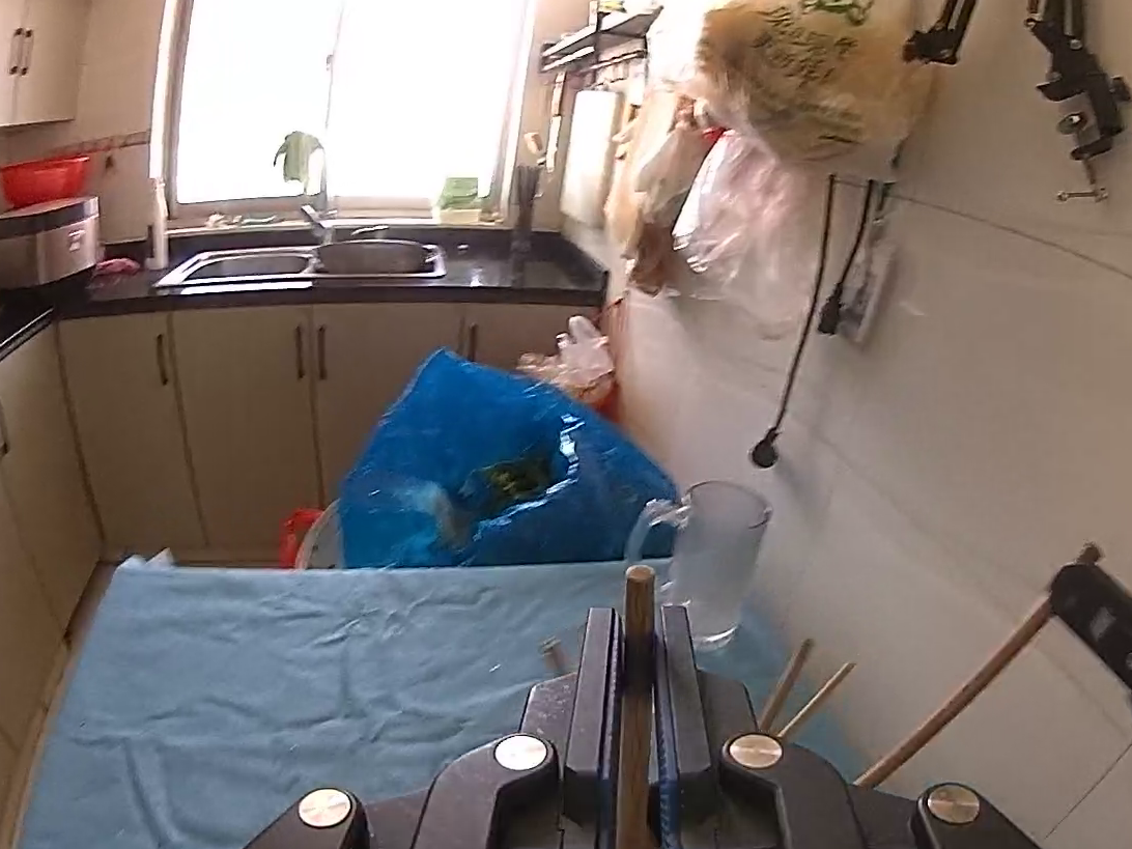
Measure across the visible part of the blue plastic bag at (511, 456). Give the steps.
Physical span ≈ 40.0 cm
Opposite edges: (358, 460), (645, 454)
Span in pixels = √((645 − 358)² + (460 − 454)²) = 287 px
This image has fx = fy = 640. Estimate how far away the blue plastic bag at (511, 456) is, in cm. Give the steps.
Distance from the camera = focal length × physical span ÷ span in pixels = 640 × 40.0 ÷ 287 = 89.2 cm
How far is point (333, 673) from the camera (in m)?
0.491
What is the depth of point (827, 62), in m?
0.472
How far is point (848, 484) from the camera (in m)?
0.694
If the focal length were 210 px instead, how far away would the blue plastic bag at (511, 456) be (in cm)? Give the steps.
Distance from the camera = focal length × physical span ÷ span in pixels = 210 × 40.0 ÷ 287 = 29.3 cm
